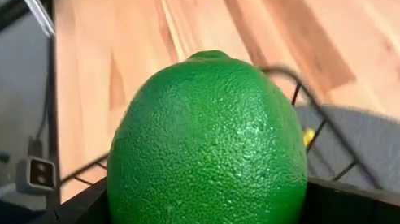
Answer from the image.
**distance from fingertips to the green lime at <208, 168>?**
1.5 inches.

